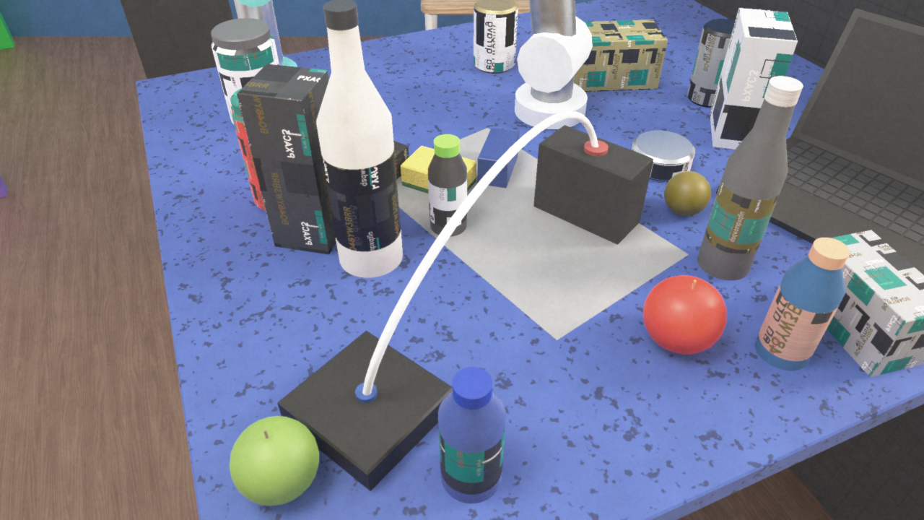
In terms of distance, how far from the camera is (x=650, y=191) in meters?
0.895

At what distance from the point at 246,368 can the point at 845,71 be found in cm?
87.0

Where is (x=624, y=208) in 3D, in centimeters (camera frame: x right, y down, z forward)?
(19.0, -6.0, 77.2)

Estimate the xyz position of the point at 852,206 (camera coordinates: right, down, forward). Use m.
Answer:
(0.500, -0.068, 0.846)

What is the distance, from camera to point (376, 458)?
0.557m

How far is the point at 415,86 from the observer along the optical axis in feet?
3.688

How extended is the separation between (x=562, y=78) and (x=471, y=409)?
611mm

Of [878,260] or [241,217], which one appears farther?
[241,217]

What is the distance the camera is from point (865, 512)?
1.356 m

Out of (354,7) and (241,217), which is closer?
(354,7)

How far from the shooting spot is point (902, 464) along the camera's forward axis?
48.82 inches

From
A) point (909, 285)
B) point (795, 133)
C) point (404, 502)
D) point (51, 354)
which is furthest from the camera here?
point (51, 354)

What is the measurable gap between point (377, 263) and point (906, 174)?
0.712 meters

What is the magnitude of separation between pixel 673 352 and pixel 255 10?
0.791 meters

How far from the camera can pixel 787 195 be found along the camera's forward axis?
867mm

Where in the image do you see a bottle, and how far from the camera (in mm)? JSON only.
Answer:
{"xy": [750, 187], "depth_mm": 680}

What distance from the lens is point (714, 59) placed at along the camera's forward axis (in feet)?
3.321

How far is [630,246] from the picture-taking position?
80.8 centimetres
